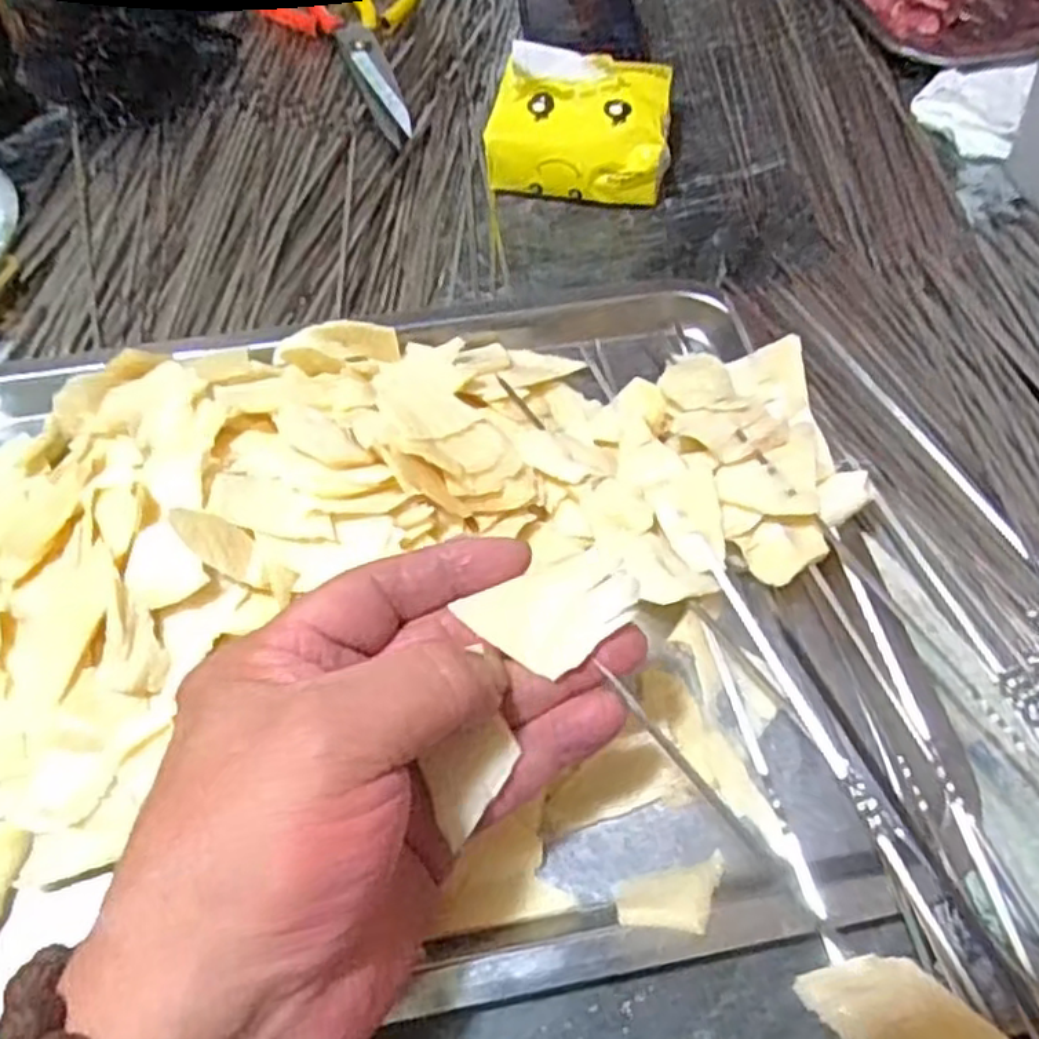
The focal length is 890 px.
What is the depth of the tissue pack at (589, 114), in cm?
48.4
